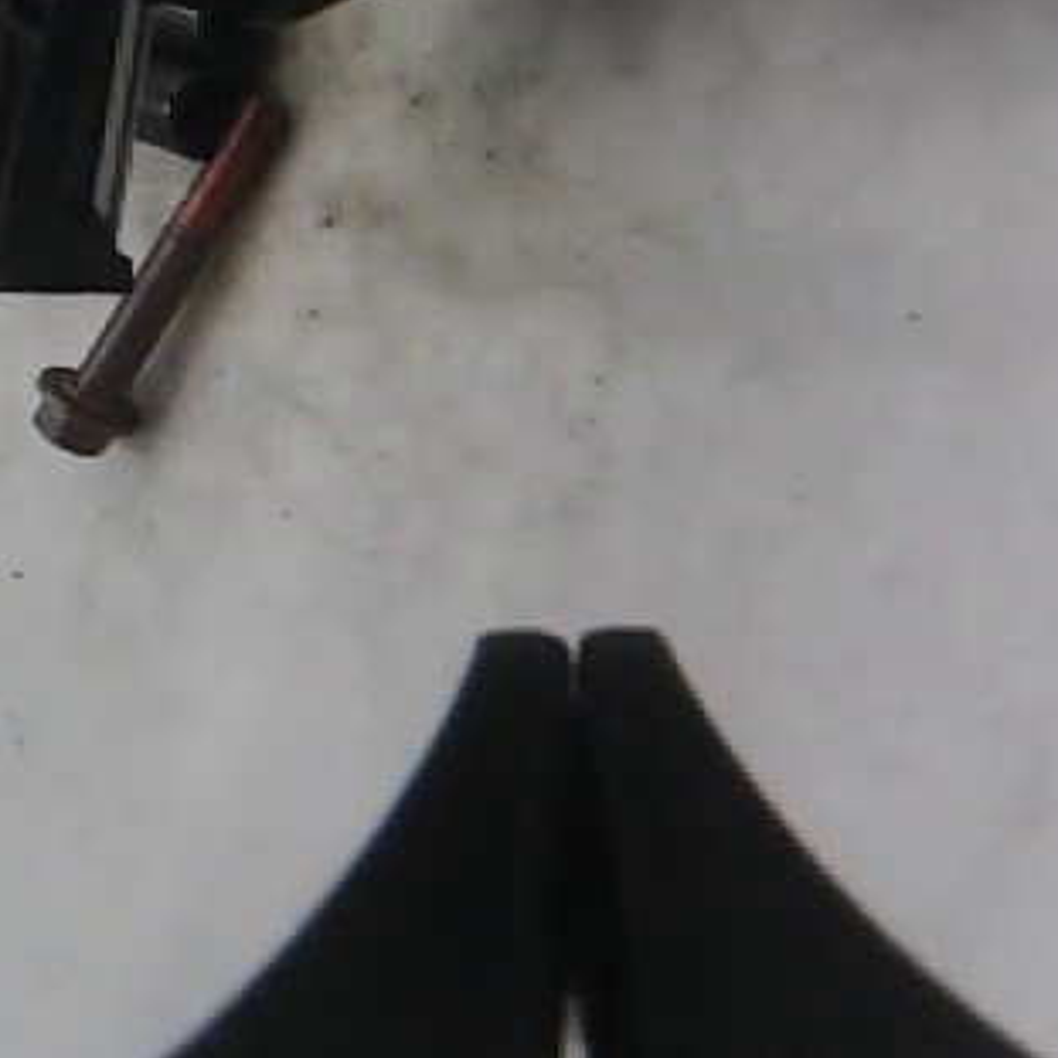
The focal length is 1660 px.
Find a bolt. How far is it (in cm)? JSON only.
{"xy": [86, 413], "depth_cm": 30.7}
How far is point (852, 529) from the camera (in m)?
0.233
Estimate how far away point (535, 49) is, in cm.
27.4
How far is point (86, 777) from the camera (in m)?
0.316
